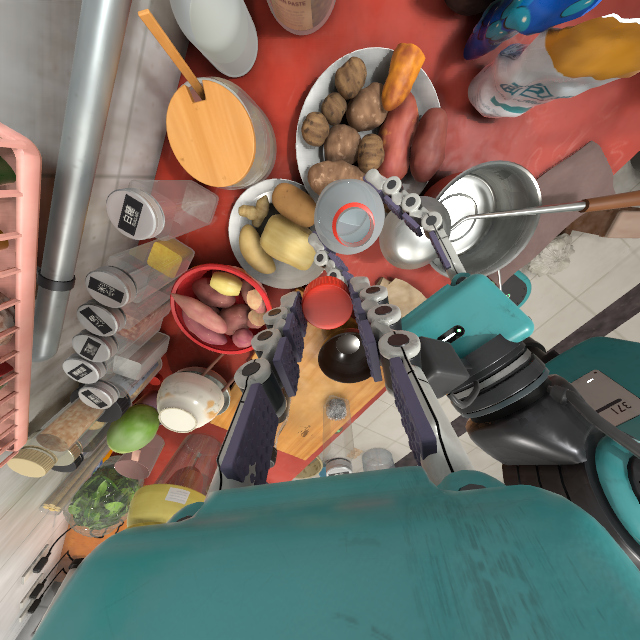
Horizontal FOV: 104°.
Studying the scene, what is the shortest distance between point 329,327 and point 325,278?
32 millimetres

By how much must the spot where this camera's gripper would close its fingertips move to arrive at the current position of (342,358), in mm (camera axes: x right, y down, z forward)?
(42, 84, 360)

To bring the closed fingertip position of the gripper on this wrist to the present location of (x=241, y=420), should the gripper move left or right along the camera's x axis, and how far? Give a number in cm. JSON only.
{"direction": "left", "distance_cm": 2.9}

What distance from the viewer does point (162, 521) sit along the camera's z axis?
0.496m

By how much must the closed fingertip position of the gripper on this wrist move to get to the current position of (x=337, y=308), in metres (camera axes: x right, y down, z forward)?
(0.007, -0.003, 0.006)

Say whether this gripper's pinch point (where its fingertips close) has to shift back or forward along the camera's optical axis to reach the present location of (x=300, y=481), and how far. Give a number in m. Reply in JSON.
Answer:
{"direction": "back", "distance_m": 0.101}

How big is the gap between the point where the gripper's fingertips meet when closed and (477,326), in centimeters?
9.9

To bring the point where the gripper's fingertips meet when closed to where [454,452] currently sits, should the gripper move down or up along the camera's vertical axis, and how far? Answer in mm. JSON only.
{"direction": "down", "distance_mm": 36}

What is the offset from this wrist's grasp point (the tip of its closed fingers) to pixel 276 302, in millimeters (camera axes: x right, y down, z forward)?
(-90, -30, 335)

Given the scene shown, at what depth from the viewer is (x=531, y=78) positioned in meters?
0.247

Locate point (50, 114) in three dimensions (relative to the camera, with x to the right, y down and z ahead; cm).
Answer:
(-23.3, -17.8, 21.4)

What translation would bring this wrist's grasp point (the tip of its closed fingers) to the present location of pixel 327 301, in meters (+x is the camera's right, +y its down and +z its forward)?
(0.000, -0.008, 0.004)

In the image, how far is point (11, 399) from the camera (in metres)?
0.221

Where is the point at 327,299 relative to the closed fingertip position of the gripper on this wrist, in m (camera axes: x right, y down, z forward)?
(0.000, -0.009, 0.003)

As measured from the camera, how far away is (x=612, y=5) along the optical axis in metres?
0.288

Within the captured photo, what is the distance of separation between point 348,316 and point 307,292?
0.101 ft

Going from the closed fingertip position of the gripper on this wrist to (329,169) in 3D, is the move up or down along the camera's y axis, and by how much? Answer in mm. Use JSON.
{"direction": "up", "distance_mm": 196}

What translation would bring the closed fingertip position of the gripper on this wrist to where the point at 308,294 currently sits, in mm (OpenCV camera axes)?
(-12, -12, 2)

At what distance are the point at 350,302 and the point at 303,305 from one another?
0.029 m

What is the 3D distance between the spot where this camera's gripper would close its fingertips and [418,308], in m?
0.078
